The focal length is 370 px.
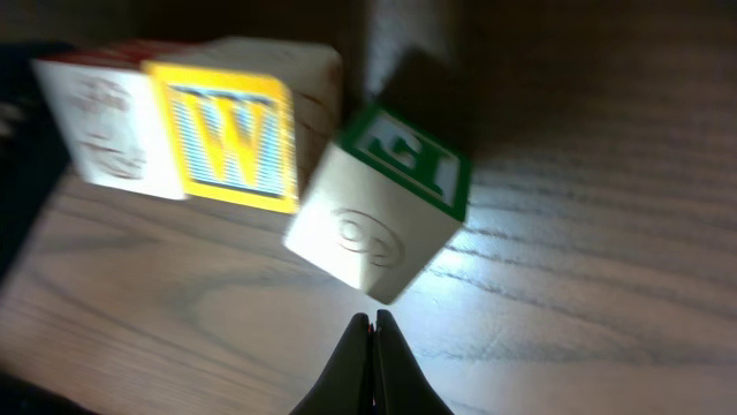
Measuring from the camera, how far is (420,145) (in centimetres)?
8.5

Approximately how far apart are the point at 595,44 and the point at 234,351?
0.18 meters

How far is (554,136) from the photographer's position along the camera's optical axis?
3.35 inches

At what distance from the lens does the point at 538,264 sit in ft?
0.34

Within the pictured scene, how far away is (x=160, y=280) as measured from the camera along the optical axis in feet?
0.53

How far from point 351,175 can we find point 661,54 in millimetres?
64

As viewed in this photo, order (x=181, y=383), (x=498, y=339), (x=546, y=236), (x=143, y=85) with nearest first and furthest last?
(x=143, y=85), (x=546, y=236), (x=498, y=339), (x=181, y=383)

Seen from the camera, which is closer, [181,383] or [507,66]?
[507,66]

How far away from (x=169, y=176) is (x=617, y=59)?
0.10 meters

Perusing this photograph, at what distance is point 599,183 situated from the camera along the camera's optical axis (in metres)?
0.09

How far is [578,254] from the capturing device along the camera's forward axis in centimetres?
9.9

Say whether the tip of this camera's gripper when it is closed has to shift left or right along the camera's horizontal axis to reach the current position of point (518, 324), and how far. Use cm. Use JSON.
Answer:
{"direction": "right", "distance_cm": 4.9}

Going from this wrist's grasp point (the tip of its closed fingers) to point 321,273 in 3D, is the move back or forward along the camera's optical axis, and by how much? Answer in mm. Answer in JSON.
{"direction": "forward", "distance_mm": 36}

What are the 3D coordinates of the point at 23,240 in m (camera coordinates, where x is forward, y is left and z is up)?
(0.086, 0.080, -0.008)

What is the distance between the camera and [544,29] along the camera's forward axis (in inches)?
2.95

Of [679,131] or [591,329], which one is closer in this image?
[679,131]

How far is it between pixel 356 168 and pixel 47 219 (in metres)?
0.17

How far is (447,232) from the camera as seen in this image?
73 millimetres

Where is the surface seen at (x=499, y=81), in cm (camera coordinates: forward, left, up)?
(8.2, -3.0, 2.8)

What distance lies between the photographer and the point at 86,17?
0.10 meters

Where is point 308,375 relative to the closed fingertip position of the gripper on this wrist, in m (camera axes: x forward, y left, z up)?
(0.073, 0.026, -0.041)

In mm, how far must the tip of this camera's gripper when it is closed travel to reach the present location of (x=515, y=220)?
51

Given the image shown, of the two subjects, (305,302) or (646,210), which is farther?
(305,302)

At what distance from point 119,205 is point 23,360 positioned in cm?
22.2

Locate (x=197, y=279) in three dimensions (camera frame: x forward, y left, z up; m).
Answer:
(0.153, 0.069, -0.030)

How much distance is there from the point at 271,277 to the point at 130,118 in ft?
0.25

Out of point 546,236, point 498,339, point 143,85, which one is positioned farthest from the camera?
point 498,339
